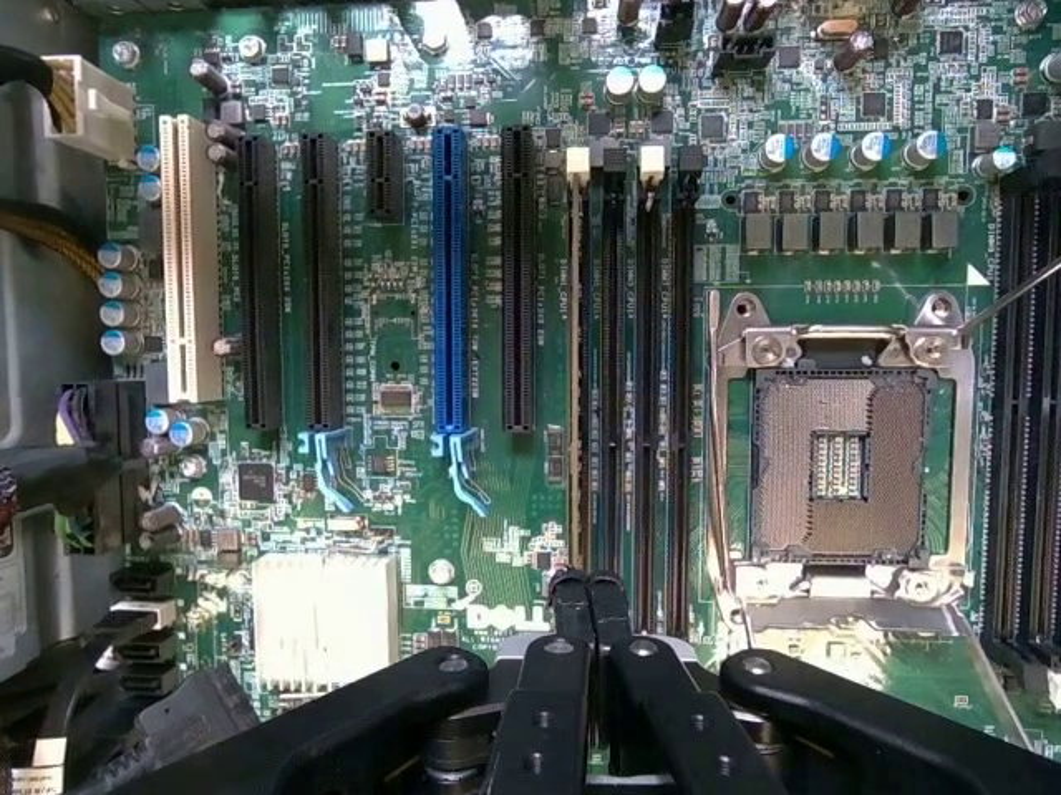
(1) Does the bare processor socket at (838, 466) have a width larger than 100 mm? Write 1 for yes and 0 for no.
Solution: 0
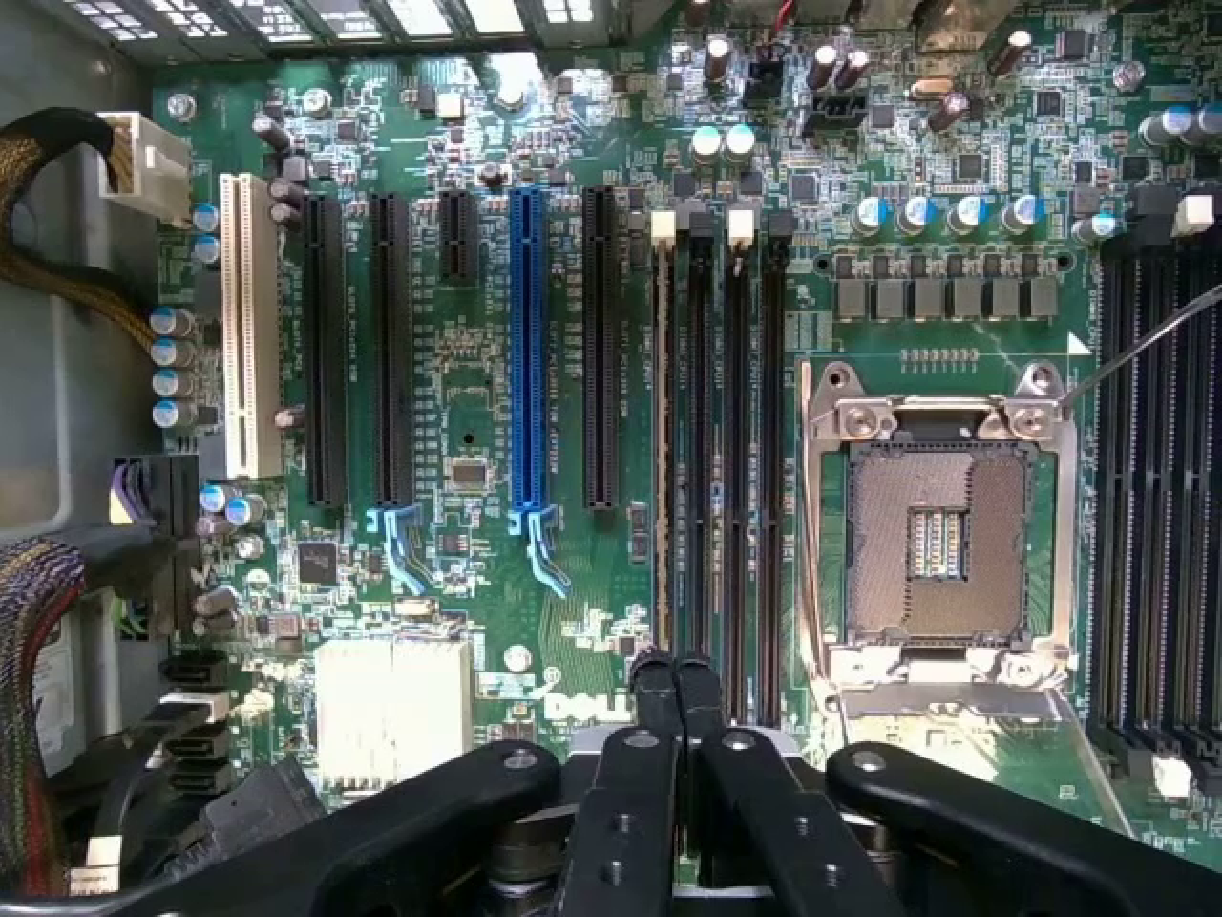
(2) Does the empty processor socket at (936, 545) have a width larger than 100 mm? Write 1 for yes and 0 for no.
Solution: 0
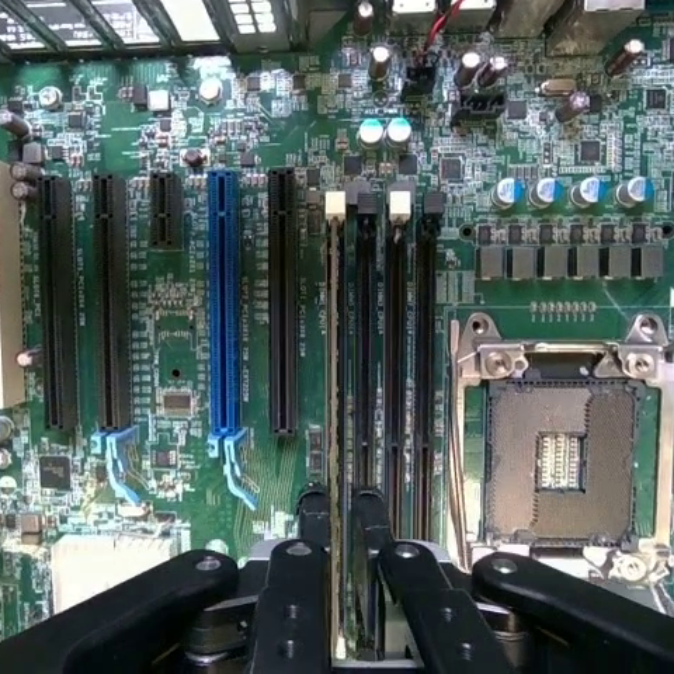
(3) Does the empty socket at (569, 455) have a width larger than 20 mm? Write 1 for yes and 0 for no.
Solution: 1
